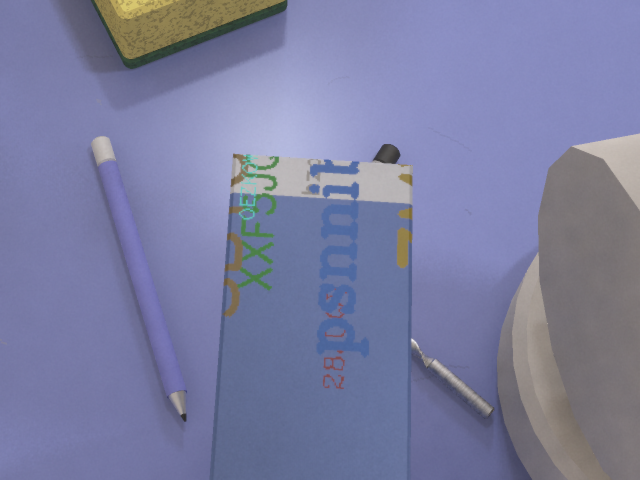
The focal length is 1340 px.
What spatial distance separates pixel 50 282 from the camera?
47.1cm

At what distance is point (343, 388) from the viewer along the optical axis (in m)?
0.27

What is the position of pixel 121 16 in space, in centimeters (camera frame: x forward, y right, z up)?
(47.8, -7.1, 8.0)

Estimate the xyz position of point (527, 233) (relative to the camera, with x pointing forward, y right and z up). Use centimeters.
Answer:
(49.1, 7.6, 0.2)

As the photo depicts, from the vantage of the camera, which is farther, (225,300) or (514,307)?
(514,307)

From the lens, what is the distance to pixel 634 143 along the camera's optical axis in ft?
1.21

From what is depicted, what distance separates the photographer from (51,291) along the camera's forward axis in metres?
0.47

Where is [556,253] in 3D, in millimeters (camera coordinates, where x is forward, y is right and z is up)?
(407, 72, -4)

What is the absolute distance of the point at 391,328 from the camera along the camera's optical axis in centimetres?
27.3

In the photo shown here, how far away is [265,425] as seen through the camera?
0.26 m

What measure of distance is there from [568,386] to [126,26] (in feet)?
0.67

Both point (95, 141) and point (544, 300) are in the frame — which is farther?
point (95, 141)

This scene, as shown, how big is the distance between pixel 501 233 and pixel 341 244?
0.720 feet

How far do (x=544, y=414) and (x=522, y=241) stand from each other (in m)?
0.09

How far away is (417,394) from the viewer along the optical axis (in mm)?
462

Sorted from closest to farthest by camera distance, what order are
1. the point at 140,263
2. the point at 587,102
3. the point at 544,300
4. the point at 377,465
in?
the point at 377,465
the point at 544,300
the point at 140,263
the point at 587,102

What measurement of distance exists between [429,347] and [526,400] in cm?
5.1

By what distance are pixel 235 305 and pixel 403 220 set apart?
0.04 m

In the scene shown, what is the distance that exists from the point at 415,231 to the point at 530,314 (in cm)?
6.6

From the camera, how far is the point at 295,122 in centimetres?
50.5

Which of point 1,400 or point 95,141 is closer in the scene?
point 1,400

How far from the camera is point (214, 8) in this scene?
49.9 cm

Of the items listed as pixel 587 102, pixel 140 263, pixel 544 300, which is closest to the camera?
pixel 544 300
